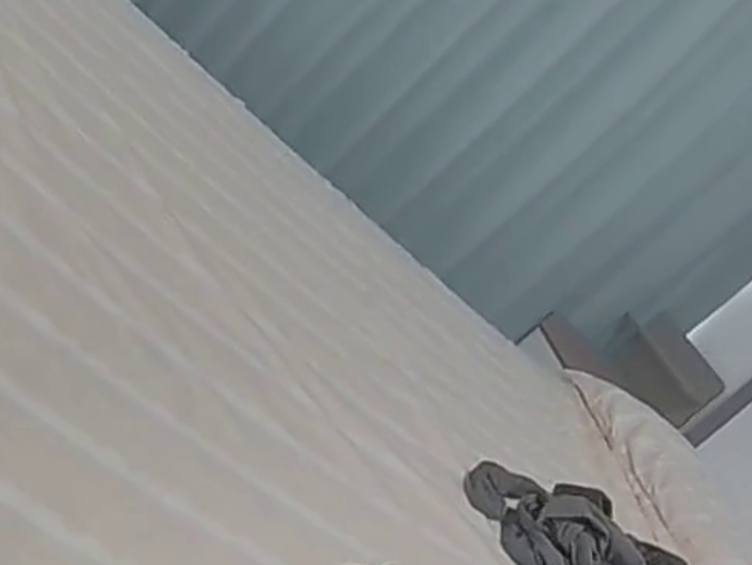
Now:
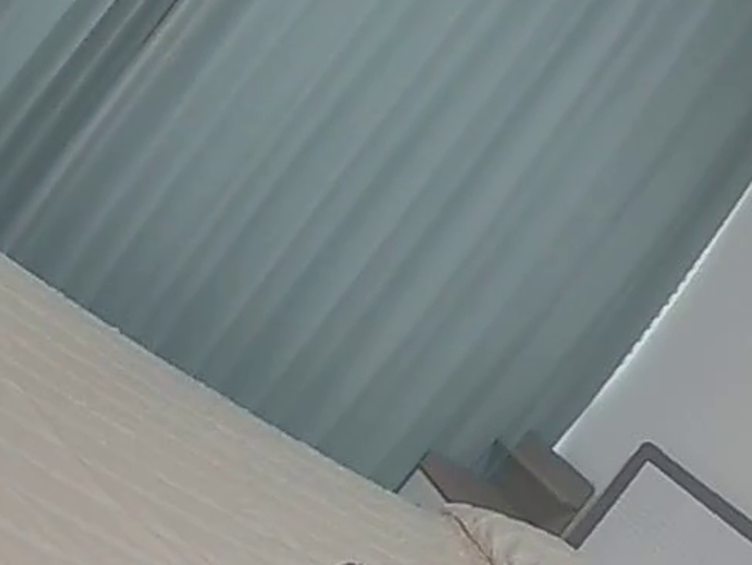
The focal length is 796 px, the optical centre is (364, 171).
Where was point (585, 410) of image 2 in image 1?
[731, 298]
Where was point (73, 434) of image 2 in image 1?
[173, 189]
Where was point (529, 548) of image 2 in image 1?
[651, 435]
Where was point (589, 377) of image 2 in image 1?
[747, 260]
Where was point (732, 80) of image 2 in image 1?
out of view
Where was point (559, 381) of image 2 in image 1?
[709, 261]
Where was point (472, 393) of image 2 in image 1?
[616, 254]
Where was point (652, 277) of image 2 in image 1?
out of view
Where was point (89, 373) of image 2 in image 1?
[206, 134]
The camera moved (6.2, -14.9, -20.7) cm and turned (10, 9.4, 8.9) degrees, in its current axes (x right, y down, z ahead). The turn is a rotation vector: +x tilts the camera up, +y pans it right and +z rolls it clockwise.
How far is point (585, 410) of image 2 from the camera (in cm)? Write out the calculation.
In image 1: (731, 298)
Lens distortion: too large to triangulate
Depth ≈ 240.5 cm
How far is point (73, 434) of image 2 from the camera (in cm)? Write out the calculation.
In image 1: (173, 189)
Lens distortion: too large to triangulate
Depth ≈ 103.5 cm
